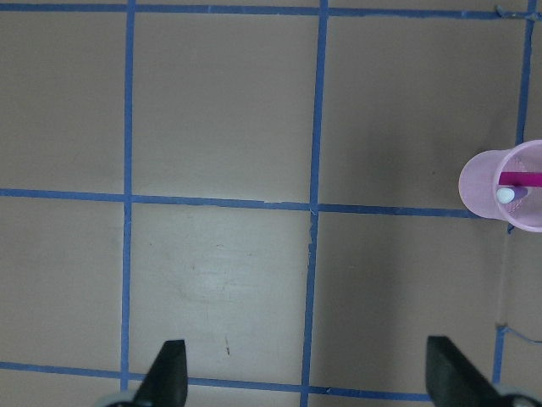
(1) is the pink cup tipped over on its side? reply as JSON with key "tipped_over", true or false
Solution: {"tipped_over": true}
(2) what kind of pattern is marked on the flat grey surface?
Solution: blue grid lines
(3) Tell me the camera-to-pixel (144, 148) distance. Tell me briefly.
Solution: Pixel (144, 148) has a depth from the camera of 50.1 cm.
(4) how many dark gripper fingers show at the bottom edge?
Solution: two
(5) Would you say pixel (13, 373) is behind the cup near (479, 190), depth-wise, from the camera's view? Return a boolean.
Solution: true
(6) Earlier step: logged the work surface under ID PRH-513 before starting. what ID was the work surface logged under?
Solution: PRH-513
